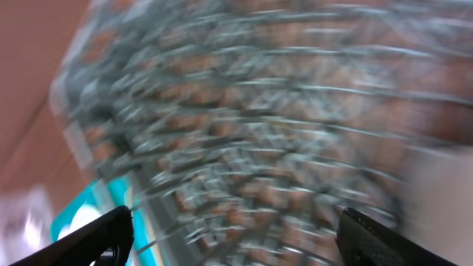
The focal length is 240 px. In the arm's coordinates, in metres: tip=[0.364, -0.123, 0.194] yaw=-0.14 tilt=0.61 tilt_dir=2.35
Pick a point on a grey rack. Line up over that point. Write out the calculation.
Grey rack: at (258, 111)
Going straight down, the gripper lands at: (320, 153)
Error right in the picture ≈ -0.075 m
Error up in the picture ≈ 0.046 m
Picture right, in the arm's axes = (cos(yaw), sin(yaw)) = (cos(-0.14), sin(-0.14)) = (0.990, -0.140)
Picture up, in the arm's axes = (-sin(yaw), cos(yaw)) = (0.140, 0.990)
Move = error right * picture right + error up * picture up = -0.075 * (0.990, -0.140) + 0.046 * (0.140, 0.990) = (-0.068, 0.056) m
New position = tip + move = (0.364, -0.123) + (-0.068, 0.056) = (0.296, -0.067) m
Length of the move = sqrt((-0.068)^2 + 0.056^2) = 0.088 m
Lined up before the move (within 0.02 m)? 0.088 >= 0.02, so no
